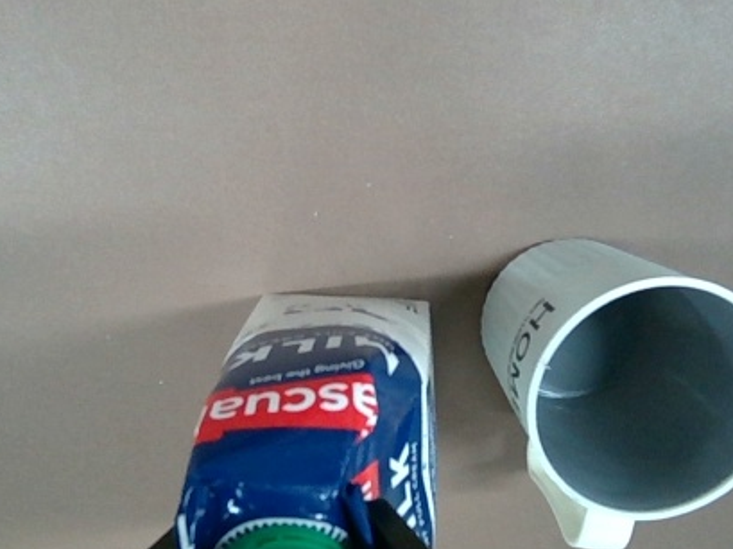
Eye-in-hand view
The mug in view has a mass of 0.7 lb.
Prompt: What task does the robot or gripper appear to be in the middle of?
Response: Pouring milk

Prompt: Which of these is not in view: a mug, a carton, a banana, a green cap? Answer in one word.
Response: Banana

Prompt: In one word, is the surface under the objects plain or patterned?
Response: Plain

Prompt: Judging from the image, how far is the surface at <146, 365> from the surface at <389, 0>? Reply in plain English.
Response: Straight-line distance, the surface at <146, 365> to the surface at <389, 0>: 7.5 inches.

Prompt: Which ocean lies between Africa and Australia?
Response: The Indian Ocean

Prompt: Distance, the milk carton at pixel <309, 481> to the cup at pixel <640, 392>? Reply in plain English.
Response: The cup at pixel <640, 392> lies at a distance from the milk carton at pixel <309, 481> of about 8.1 inches.

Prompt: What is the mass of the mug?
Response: 0.7 lb

